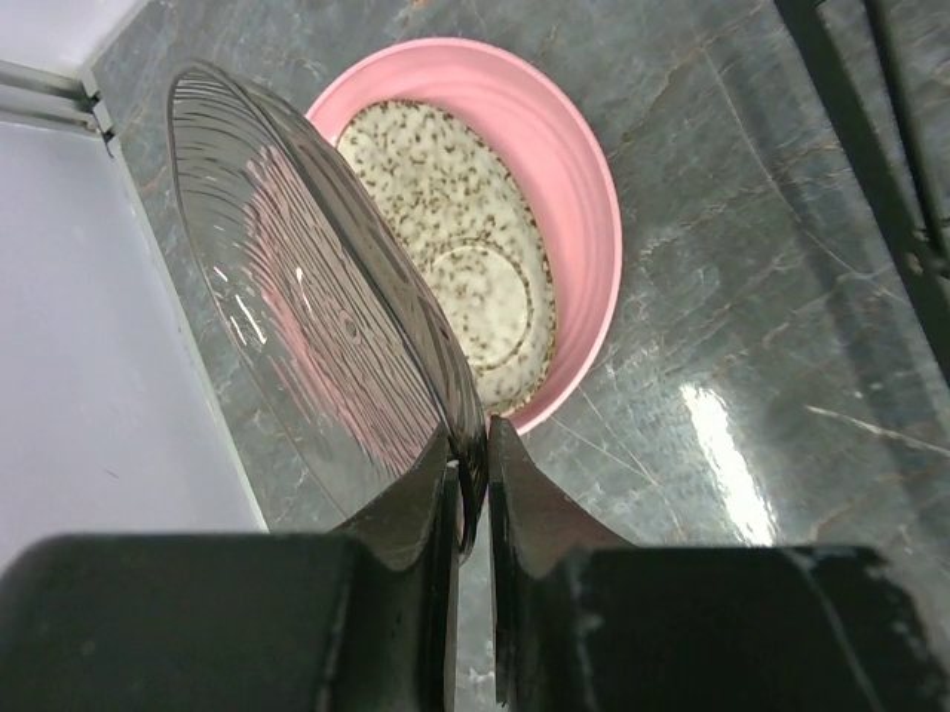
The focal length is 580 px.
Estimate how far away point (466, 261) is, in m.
0.294
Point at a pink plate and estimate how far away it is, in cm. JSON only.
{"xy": [579, 195], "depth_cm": 25.8}
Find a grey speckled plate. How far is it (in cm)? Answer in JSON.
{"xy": [447, 239], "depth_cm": 29.6}
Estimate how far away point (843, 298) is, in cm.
23.4
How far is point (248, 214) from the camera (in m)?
0.172
